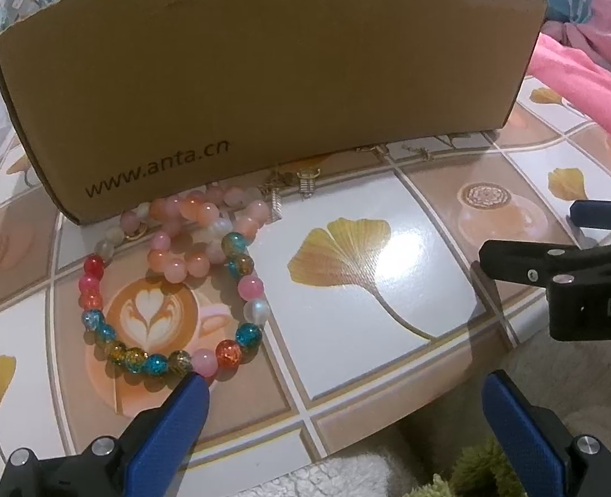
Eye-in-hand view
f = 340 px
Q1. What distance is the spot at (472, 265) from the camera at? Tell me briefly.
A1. From where the picture was taken, the spot at (472, 265) is about 14.4 cm away.

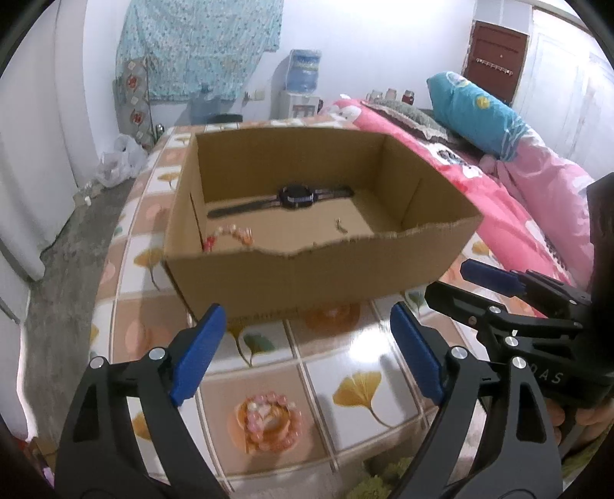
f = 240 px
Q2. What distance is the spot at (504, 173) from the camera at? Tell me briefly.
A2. From where the picture was taken, the spot at (504, 173) is about 52.6 cm away.

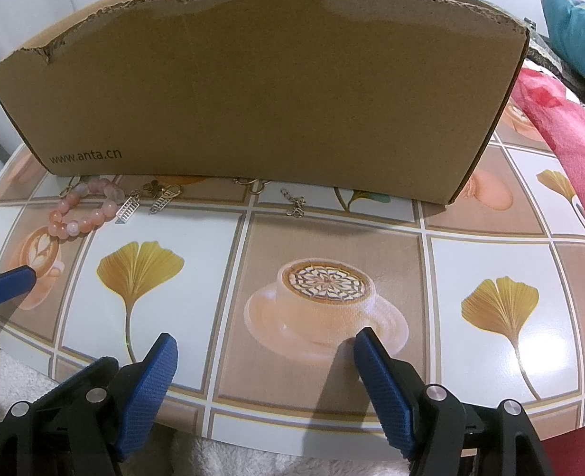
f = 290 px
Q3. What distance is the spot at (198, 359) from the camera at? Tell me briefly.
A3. From where the picture was taken, the spot at (198, 359) is about 11.3 cm away.

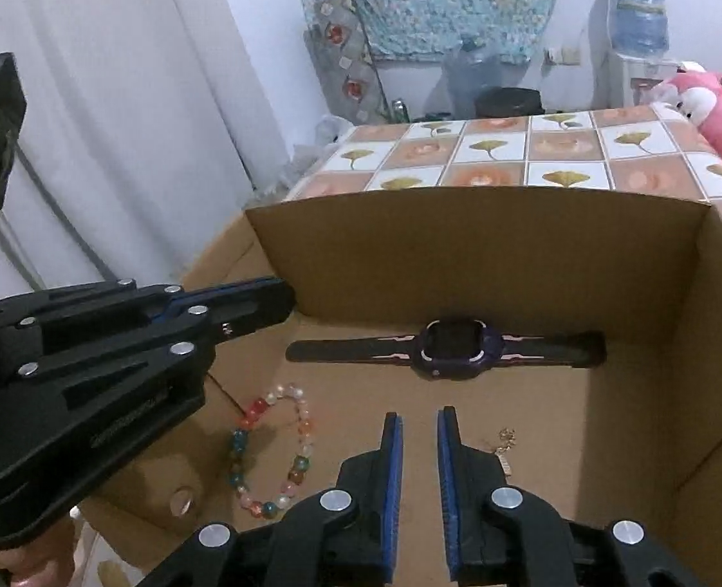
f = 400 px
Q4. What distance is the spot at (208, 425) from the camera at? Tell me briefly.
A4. From where the picture was taken, the spot at (208, 425) is about 24.2 cm away.

